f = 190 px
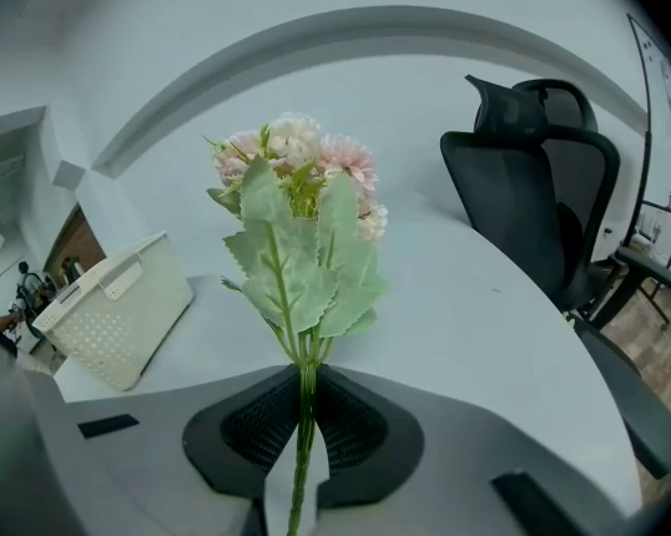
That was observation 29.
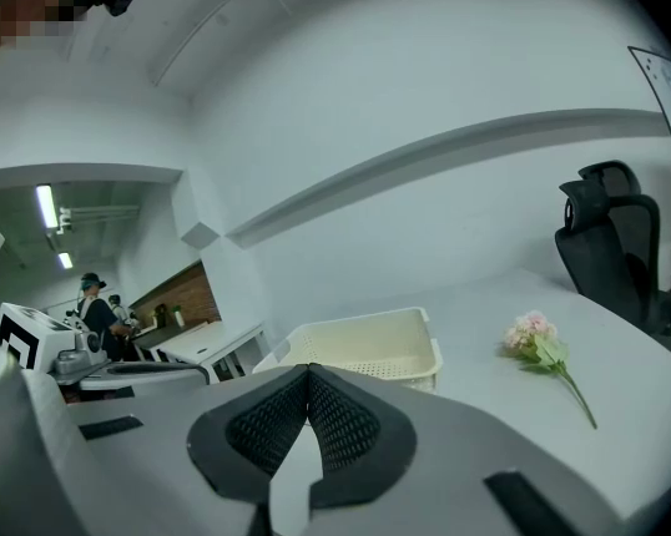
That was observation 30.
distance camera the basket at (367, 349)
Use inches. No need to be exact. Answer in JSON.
{"answer_in": 20}

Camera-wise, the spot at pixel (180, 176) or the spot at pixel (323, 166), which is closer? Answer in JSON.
{"answer": "spot at pixel (323, 166)"}

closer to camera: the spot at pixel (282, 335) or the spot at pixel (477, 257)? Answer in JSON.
{"answer": "spot at pixel (477, 257)"}

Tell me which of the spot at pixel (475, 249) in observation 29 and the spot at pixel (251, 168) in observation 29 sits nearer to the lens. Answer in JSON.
{"answer": "spot at pixel (251, 168) in observation 29"}

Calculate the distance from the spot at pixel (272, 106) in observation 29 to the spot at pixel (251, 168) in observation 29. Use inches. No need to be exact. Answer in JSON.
{"answer_in": 34}

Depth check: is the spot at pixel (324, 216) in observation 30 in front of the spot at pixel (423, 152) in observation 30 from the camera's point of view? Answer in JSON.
{"answer": false}

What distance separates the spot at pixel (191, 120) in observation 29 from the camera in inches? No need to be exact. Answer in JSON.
{"answer_in": 25}

